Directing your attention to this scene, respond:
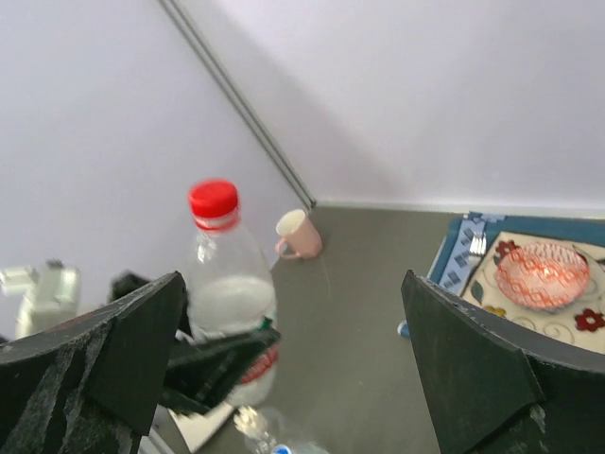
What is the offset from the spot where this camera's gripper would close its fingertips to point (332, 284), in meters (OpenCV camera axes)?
(0.072, 0.104, 0.705)

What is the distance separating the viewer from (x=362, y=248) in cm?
88.5

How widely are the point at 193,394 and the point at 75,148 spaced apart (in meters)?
0.64

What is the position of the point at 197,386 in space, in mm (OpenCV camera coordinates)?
(-82, 121, 286)

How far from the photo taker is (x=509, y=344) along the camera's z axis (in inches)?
3.18

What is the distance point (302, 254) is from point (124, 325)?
846 mm

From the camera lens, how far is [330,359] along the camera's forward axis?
2.353 feet

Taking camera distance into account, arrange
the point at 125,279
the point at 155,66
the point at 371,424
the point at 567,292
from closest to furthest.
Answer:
the point at 125,279, the point at 567,292, the point at 371,424, the point at 155,66

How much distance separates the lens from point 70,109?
2.348ft

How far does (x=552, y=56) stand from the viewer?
522mm

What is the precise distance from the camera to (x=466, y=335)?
0.309 feet

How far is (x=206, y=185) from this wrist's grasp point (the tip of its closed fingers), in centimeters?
12.3

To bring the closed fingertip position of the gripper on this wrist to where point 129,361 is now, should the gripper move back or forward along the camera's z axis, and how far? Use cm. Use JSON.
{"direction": "back", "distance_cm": 4.9}

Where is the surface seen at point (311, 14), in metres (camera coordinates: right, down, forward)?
(0.017, -0.400, 0.682)

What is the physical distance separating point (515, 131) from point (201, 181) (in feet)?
2.24

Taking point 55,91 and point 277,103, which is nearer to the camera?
point 55,91

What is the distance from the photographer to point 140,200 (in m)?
0.82

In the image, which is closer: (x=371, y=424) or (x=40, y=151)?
(x=371, y=424)

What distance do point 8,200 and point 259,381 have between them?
24.43 inches

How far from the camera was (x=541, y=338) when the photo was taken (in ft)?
0.28

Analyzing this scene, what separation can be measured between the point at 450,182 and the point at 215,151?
568 mm

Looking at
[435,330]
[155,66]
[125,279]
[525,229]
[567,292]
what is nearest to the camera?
[435,330]

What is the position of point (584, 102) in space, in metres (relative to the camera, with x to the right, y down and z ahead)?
(0.419, -0.189, 0.544)

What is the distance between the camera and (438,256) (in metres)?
0.75

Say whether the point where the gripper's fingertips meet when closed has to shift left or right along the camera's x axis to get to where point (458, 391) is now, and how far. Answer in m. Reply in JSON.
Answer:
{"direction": "right", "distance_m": 0.046}

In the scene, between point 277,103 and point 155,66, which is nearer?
point 155,66
